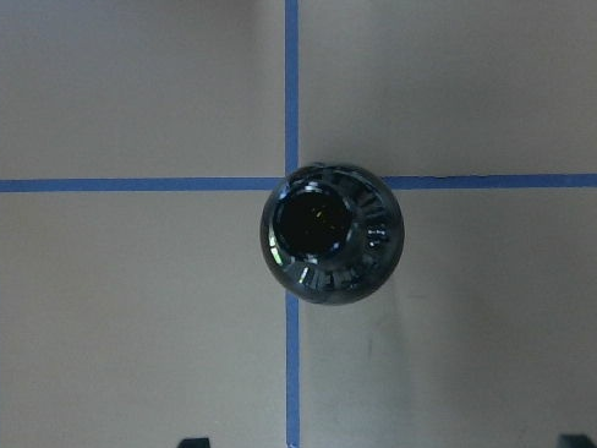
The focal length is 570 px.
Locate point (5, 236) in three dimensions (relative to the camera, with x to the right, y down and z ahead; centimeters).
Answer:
(-22.9, 1.0, 46.0)

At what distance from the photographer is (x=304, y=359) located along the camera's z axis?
0.429m

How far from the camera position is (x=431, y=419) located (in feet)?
1.364

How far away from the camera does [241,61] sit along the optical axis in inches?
17.43

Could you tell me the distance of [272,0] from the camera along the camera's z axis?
441 mm

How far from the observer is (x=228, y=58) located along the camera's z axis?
17.48 inches

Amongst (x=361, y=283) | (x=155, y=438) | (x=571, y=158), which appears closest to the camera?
(x=361, y=283)

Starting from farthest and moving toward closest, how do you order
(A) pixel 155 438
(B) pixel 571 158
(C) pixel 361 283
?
(A) pixel 155 438, (B) pixel 571 158, (C) pixel 361 283

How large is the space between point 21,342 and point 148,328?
10.2cm

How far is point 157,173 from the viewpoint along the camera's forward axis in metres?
0.448

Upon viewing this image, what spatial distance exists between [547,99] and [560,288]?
5.55 inches

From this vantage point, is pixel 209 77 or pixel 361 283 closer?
pixel 361 283

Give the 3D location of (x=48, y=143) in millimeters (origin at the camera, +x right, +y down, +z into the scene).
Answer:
(-195, -62, 459)

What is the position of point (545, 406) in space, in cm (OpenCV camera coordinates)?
(18.4, 13.6, 40.6)

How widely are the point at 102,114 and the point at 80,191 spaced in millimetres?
62

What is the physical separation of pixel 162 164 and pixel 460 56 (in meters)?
0.242

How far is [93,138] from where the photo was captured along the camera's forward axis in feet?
1.491

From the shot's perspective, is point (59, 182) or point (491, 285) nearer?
point (491, 285)

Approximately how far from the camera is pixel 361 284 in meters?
0.269

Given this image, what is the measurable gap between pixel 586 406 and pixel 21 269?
44.5 cm

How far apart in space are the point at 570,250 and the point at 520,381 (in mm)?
105

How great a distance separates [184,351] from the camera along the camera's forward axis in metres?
0.440

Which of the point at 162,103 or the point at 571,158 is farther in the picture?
the point at 162,103
